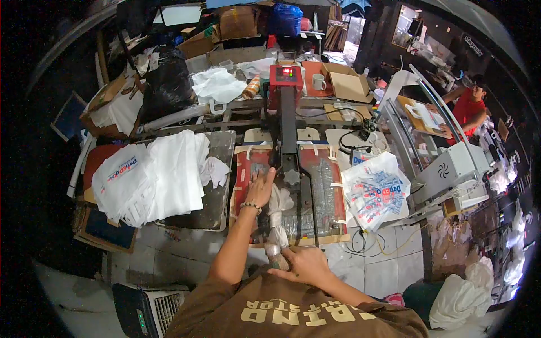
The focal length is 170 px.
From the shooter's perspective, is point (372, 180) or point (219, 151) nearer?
point (372, 180)

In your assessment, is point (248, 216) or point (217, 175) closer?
point (248, 216)

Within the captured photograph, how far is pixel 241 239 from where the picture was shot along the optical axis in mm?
413

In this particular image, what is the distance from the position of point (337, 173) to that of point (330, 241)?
0.25 metres

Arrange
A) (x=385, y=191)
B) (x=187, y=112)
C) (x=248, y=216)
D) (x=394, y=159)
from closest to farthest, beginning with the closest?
(x=248, y=216), (x=385, y=191), (x=394, y=159), (x=187, y=112)

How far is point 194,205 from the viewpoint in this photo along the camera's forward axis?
62.1cm

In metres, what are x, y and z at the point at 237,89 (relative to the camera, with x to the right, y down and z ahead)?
(-0.286, -0.544, 1.059)

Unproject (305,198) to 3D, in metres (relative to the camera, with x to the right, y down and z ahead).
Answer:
(0.086, 0.096, 0.570)

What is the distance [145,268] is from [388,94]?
2.67 metres

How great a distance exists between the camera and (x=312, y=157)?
2.135 feet

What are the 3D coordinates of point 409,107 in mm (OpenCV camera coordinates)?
(1056, -508, 1059)

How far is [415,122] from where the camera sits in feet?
3.29

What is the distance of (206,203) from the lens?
0.73 meters

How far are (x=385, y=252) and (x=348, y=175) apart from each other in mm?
1059

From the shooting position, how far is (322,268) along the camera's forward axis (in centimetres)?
35.4

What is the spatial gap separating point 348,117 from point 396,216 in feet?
2.08

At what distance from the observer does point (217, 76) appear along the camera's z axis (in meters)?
1.10

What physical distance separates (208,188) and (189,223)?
0.659 feet

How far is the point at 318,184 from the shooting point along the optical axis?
23.43 inches

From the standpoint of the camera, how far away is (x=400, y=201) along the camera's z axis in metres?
0.69

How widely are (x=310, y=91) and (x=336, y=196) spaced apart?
79.1 cm

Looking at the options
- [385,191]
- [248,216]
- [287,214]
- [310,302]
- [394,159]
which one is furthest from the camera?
[394,159]

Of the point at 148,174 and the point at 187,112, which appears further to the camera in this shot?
the point at 187,112
